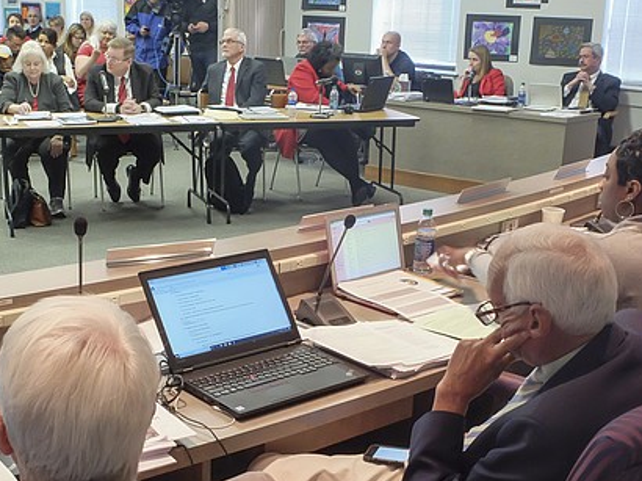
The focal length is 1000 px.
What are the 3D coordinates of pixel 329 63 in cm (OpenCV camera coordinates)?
(7, -148, 857)

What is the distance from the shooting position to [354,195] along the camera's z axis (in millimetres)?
7887

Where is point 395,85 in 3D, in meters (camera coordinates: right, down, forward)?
(0.66, -1.38, 9.18)

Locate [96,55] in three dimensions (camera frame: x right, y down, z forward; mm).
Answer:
(-1952, -1595, 8733)

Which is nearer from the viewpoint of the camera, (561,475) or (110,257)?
(561,475)

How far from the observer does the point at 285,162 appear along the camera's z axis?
9.69 m

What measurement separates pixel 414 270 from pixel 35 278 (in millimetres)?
1348

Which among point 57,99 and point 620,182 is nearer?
point 620,182

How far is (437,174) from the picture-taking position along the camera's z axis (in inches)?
331

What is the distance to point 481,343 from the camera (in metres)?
1.85

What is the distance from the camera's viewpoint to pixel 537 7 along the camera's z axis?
9.31 m

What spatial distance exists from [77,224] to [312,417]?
2.27 feet

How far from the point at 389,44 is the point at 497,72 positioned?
102 centimetres

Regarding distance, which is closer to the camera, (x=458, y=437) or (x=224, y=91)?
(x=458, y=437)

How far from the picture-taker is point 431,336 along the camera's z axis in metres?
2.77

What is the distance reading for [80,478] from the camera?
113cm

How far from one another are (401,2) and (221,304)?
8.30 metres

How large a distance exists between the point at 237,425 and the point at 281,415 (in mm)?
117

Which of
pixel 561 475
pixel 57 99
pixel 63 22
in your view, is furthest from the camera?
pixel 63 22

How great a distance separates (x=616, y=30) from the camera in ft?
29.6

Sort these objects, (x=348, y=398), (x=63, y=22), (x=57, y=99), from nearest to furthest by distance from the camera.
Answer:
1. (x=348, y=398)
2. (x=57, y=99)
3. (x=63, y=22)

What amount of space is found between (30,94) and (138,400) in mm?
6450

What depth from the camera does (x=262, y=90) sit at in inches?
321
